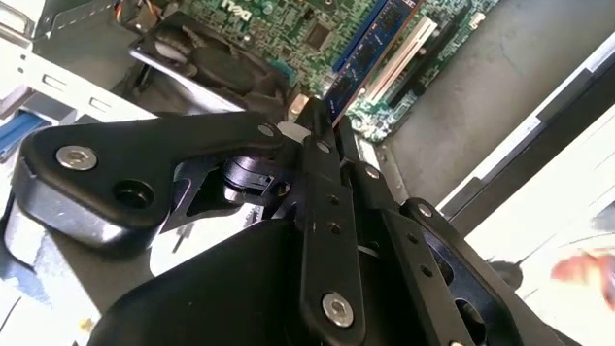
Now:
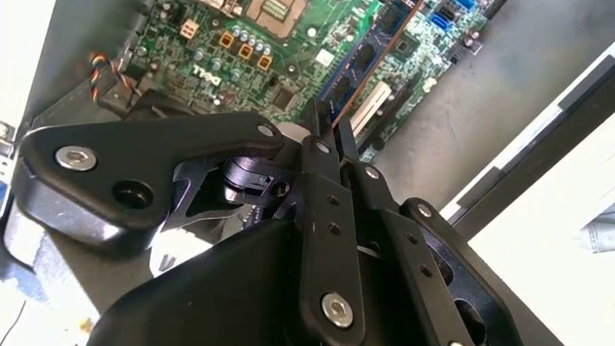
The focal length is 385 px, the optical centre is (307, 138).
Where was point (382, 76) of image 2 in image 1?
[426, 10]
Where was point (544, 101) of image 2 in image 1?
out of view
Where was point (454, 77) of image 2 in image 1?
[506, 9]
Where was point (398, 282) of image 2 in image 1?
on the gripper
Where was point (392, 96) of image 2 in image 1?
[436, 32]
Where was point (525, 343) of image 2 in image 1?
on the gripper
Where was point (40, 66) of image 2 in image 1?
out of view
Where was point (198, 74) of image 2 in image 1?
[227, 7]
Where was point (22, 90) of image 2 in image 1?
out of view
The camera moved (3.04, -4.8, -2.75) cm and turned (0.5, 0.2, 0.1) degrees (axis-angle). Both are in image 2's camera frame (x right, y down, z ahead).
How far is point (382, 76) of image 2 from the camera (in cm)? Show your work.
Match in image 1: (426, 10)
Lens distortion: small
Corrected for the turn = (426, 10) rotated by (-0.5, -0.2, -0.1) degrees = (424, 14)
Disparity in y = 14 - 76 = -62 px
Pixels from centre = 14 - 138 = -124 px
Depth = (focal length · move down - pixels from centre · move ahead) / disparity = (385 · (-4.8) - (-124) · (-2.75)) / (-62) = (-1848 - 341) / (-62) = -2189 / (-62) = 35.3 cm
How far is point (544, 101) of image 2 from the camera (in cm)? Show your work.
Match in image 1: out of view, so can't triangulate
Depth by eye ≈ 23.7 cm
